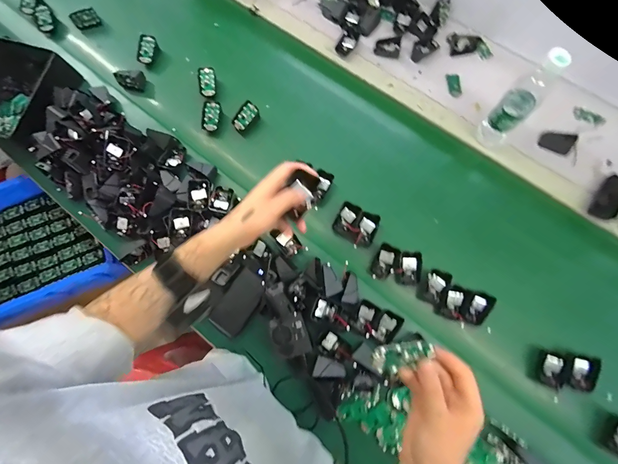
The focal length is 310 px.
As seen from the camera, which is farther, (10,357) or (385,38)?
(385,38)

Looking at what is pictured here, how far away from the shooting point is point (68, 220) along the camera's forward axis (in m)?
1.006

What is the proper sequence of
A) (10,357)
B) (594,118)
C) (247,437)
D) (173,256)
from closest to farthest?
(10,357) < (247,437) < (173,256) < (594,118)

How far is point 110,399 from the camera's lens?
25.8 cm

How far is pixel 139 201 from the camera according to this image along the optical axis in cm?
66.5

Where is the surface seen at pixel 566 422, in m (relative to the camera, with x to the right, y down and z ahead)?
(0.467, 0.346, 0.560)

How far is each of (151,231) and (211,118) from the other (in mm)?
302

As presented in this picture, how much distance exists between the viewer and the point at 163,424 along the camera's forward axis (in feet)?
0.808

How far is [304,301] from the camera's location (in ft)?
2.011

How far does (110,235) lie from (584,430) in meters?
1.024

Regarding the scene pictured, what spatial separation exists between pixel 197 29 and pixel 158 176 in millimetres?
449

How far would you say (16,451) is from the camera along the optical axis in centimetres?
17.9

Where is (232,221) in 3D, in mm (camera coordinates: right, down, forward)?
(-94, -13, 383)

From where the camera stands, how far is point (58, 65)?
74.1 centimetres

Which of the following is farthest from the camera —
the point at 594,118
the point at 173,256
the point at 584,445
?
the point at 594,118

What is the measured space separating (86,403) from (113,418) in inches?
1.04

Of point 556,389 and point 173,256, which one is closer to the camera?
point 173,256

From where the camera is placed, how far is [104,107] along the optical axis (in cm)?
71.0

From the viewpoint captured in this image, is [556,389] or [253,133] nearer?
[556,389]

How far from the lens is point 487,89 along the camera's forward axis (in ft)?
2.488

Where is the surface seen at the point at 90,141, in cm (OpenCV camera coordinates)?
(-49.3, -20.3, 69.8)

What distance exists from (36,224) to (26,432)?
1.106 meters

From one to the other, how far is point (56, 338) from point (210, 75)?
686mm
